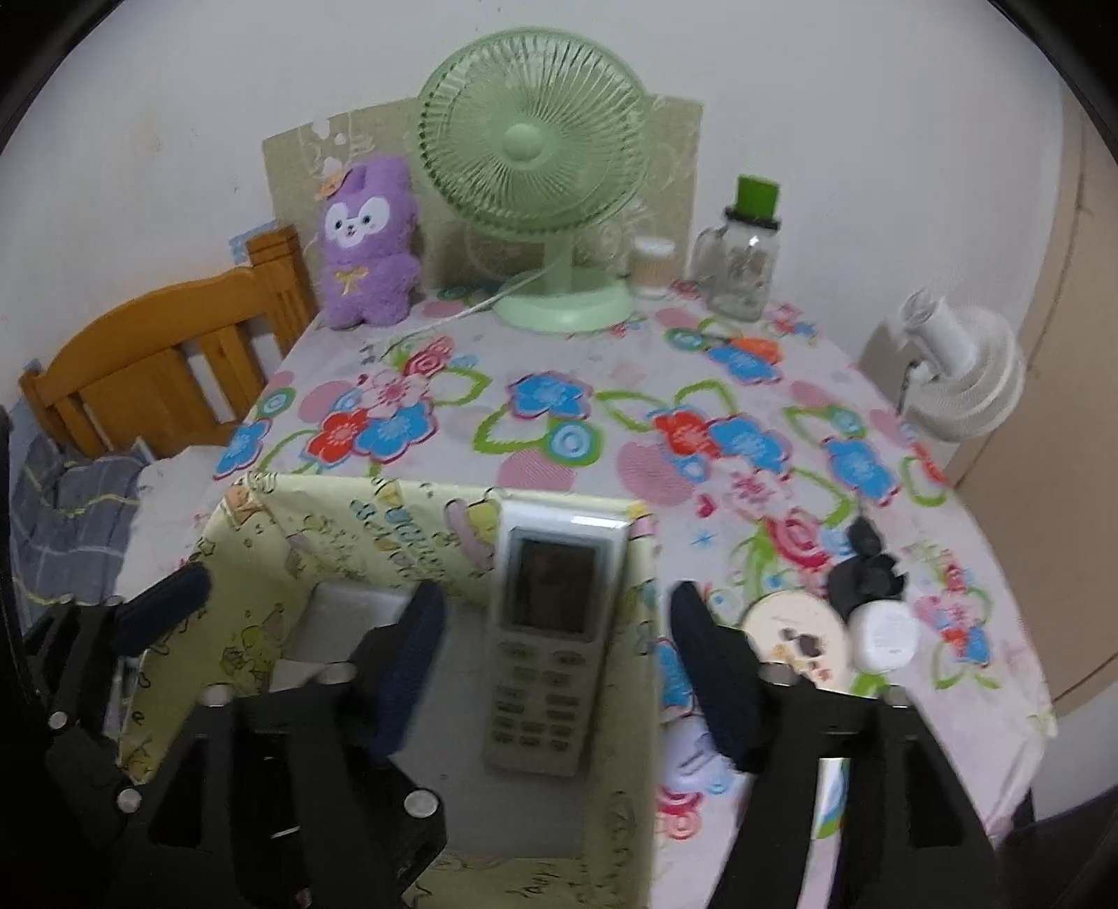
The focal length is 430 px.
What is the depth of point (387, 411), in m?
0.358
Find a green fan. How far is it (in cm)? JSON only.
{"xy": [539, 154], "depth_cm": 27.6}
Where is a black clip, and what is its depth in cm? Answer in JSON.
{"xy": [867, 560], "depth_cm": 22.9}
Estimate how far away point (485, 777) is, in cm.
16.3
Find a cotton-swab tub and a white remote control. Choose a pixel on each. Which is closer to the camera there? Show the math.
Cotton-swab tub: at (654, 266), depth ≈ 49.5 cm
White remote control: at (549, 637), depth ≈ 14.8 cm
Compare the depths: 14.8 < 49.5
Closer to the camera: white remote control
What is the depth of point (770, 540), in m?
0.261
